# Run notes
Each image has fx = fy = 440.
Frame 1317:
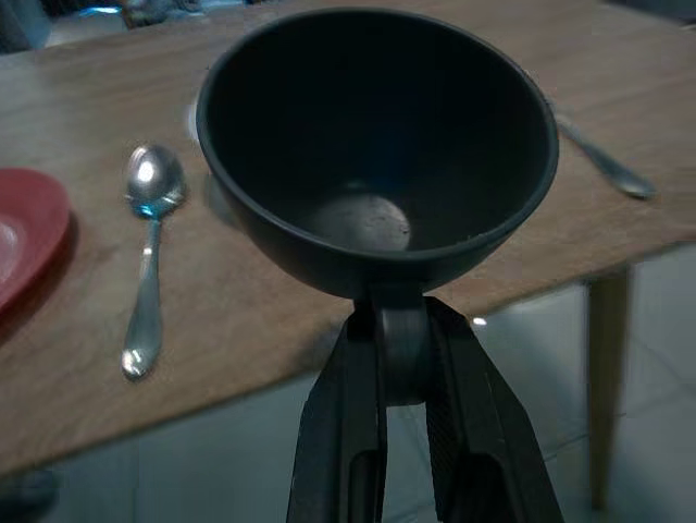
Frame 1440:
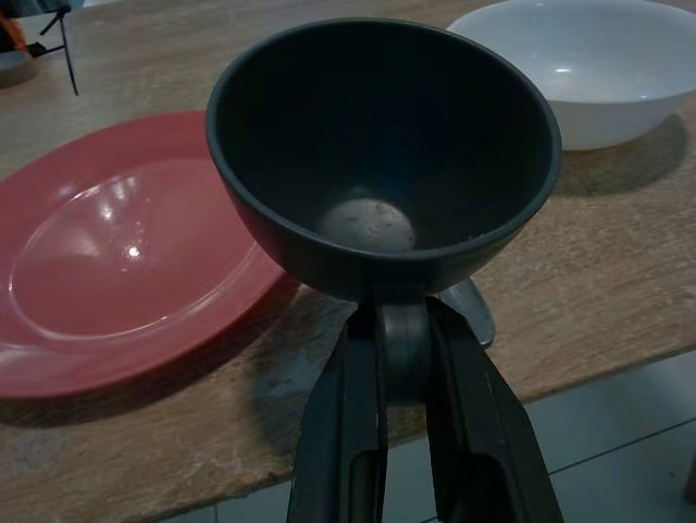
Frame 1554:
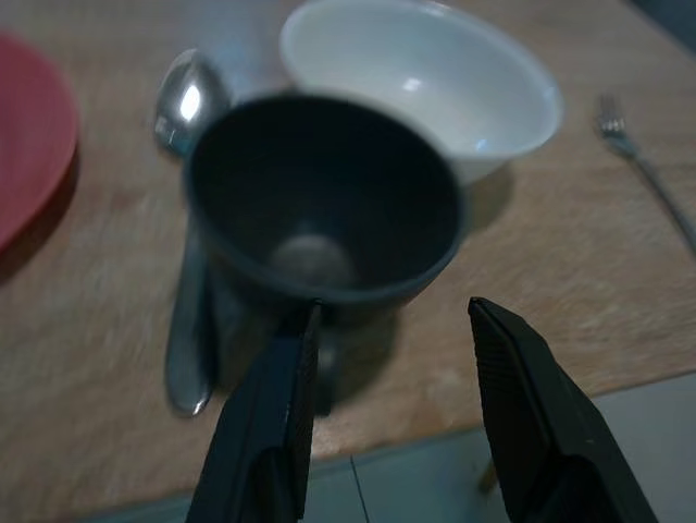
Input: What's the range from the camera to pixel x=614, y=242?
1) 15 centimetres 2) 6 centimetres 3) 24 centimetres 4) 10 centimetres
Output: 3) 24 centimetres
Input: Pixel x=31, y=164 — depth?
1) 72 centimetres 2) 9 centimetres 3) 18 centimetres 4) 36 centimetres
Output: 3) 18 centimetres
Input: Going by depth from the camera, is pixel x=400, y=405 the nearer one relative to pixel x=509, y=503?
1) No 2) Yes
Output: 1) No
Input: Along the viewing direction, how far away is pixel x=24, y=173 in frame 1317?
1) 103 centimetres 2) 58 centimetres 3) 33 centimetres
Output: 3) 33 centimetres
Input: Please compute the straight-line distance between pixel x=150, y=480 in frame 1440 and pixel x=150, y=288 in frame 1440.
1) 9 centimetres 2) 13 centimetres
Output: 1) 9 centimetres
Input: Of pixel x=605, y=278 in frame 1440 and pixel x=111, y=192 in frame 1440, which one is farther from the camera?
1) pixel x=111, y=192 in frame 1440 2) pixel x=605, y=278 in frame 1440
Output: 1) pixel x=111, y=192 in frame 1440
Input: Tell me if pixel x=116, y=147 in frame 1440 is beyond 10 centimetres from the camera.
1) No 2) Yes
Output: 2) Yes
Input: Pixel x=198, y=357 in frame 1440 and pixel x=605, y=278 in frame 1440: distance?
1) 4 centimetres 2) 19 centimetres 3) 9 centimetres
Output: 2) 19 centimetres
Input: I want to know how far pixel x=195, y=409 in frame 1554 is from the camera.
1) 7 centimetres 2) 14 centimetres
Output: 2) 14 centimetres
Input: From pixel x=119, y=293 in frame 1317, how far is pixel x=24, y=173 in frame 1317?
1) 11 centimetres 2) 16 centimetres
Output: 2) 16 centimetres
